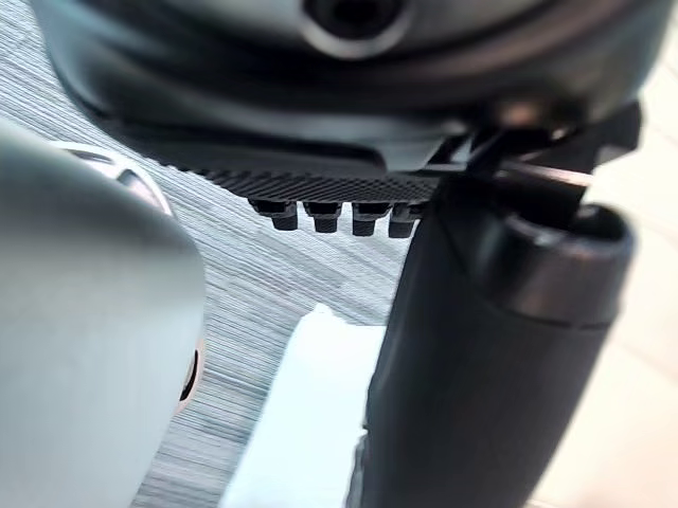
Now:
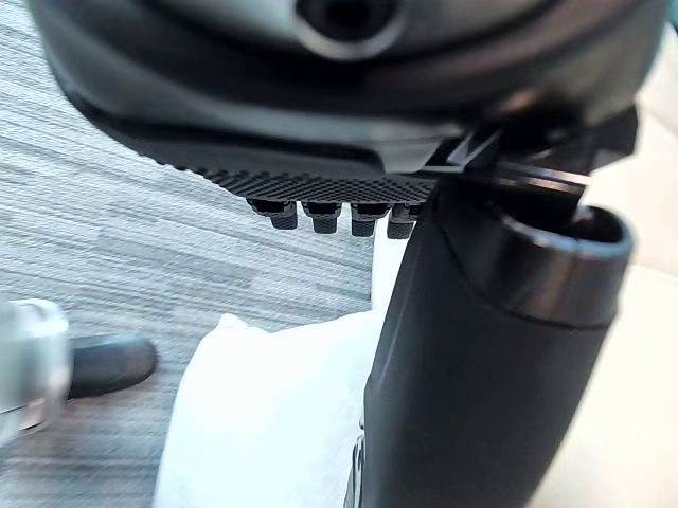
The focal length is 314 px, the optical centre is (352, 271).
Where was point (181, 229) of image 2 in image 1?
hidden
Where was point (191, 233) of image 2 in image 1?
hidden
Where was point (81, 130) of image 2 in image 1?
hidden
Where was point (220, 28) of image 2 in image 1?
on the gripper
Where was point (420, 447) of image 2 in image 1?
on the gripper
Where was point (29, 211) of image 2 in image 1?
hidden
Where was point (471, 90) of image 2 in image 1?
on the gripper
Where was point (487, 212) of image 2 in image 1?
on the gripper
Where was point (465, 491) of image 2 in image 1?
on the gripper
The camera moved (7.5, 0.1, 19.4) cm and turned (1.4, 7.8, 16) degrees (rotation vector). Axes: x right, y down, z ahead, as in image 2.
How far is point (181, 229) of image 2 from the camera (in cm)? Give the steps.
Match in image 1: hidden, so can't triangulate
Estimated depth ≈ 51.6 cm
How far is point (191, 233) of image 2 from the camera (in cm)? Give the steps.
Match in image 1: hidden, so can't triangulate
Estimated depth ≈ 52.1 cm
